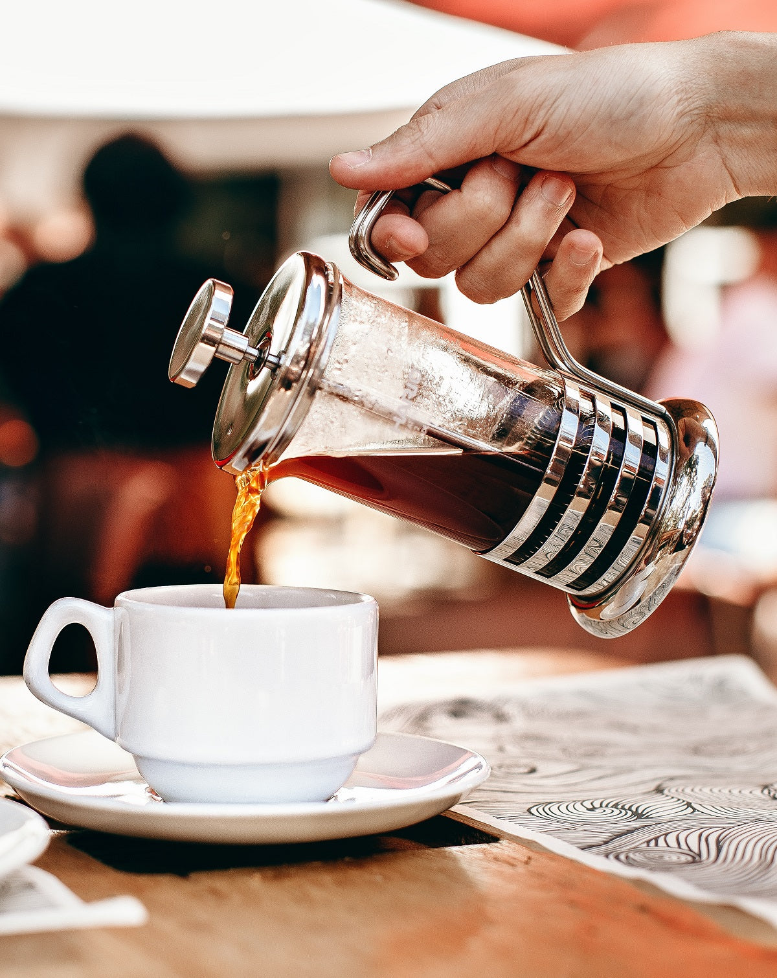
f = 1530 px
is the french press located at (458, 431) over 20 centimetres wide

no

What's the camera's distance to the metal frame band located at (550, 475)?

roughly 51.0 centimetres

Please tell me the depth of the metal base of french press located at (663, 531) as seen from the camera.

roughly 52.2 centimetres

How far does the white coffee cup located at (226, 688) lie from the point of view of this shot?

roughly 46.0 centimetres

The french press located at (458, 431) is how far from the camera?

roughly 49.5 centimetres

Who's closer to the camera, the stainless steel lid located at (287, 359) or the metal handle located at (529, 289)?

the stainless steel lid

